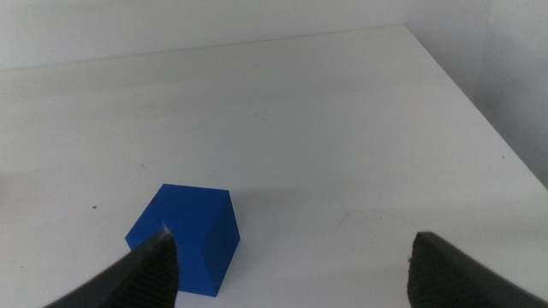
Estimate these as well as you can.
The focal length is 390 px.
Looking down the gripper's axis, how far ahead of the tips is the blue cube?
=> 11.6 centimetres
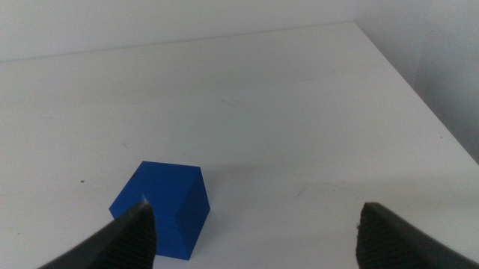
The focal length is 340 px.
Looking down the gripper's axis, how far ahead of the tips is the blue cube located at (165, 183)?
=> 11.6 centimetres
